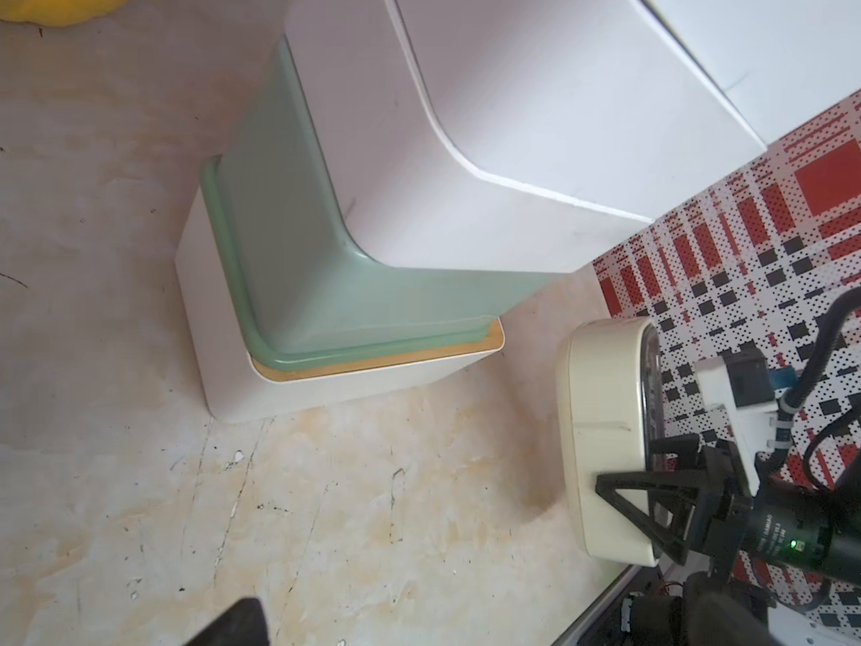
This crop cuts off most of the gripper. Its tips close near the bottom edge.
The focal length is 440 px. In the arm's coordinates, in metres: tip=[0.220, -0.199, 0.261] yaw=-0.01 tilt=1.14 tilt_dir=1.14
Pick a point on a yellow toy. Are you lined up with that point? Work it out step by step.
Yellow toy: at (69, 12)
Going straight down, the gripper lands at: (192, 629)
Offset right in the picture ≈ -0.174 m
Offset up in the picture ≈ 0.327 m
Picture right, in the arm's axes = (cos(yaw), sin(yaw)) = (cos(-0.01), sin(-0.01)) = (1.000, -0.010)
Picture up, in the arm's axes = (-sin(yaw), cos(yaw)) = (0.010, 1.000)
Move = offset right × picture right + offset up × picture up = -0.174 × (1.000, -0.010) + 0.327 × (0.010, 1.000) = (-0.171, 0.329) m
Target = tip + move = (0.220, -0.199) + (-0.171, 0.329) = (0.049, 0.130) m
Length of the move = √((-0.171)² + 0.329²) = 0.371 m
Lined up (within 0.02 m)? 0.371 ≥ 0.02, so no
